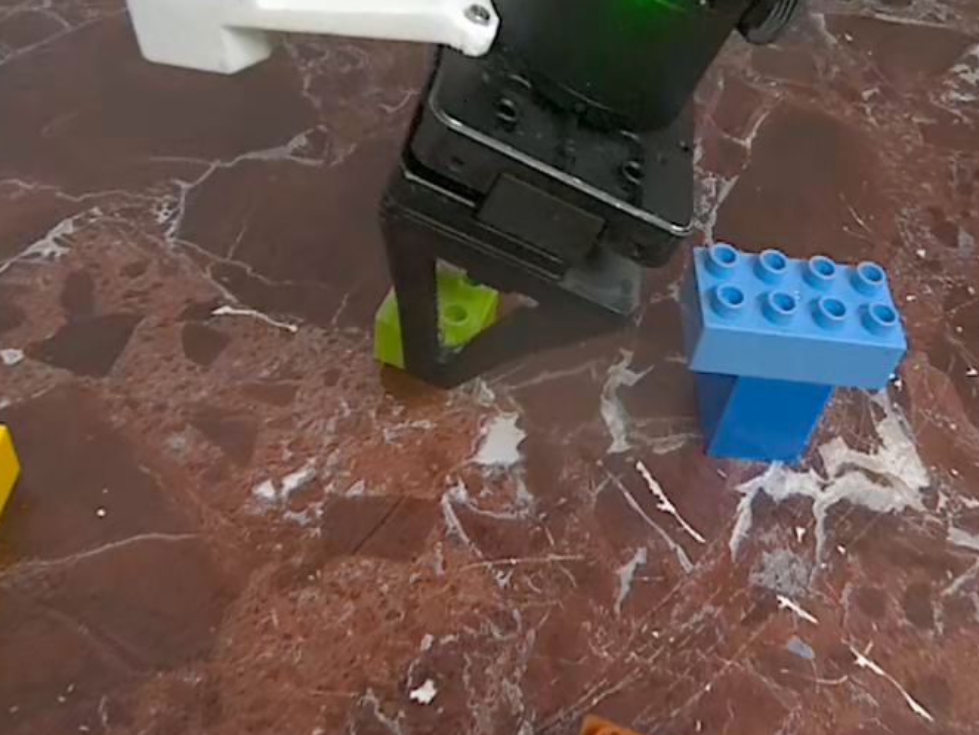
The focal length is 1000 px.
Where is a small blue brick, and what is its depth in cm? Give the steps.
Position in the image: (766, 419)
Endpoints: (699, 414), (817, 425)
Apparent size = √((817 − 699)² + (425 − 414)²) = 119 px
Real size ≈ 3.8 cm
Distance = focal length × real size / apparent size = 1000 × 3.8 / 119 = 31.9 cm
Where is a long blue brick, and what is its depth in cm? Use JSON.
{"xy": [796, 315], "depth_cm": 29.6}
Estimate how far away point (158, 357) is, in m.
0.311
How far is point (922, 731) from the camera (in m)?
0.279
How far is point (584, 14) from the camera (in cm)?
22.0
